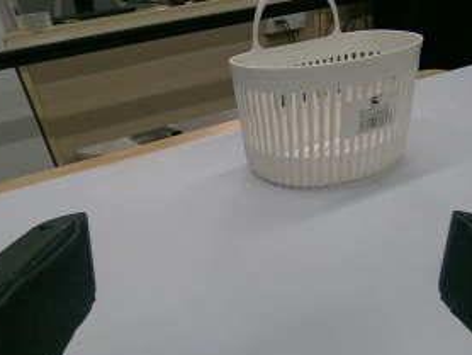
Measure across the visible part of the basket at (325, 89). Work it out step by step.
Physical size ≈ 14.4 cm
Edge pixels: (233, 80), (409, 109)
Apparent size = sqrt((409 - 233)^2 + (109 - 80)^2) = 178 px
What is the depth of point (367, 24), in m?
1.602
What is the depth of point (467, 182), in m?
0.287
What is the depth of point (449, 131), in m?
0.375
